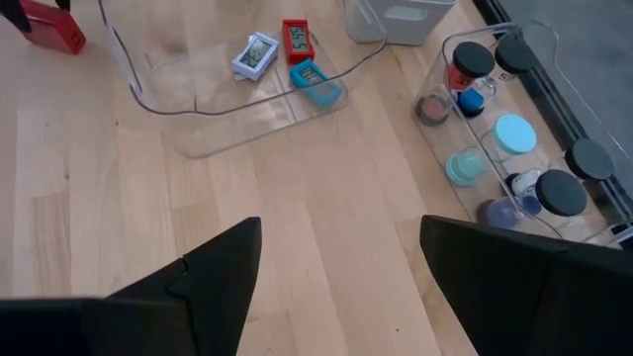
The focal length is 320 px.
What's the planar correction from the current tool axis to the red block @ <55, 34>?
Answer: 30.5 cm to the left, 8.0 cm up.
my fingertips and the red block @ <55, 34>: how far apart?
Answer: About 43.4 cm.
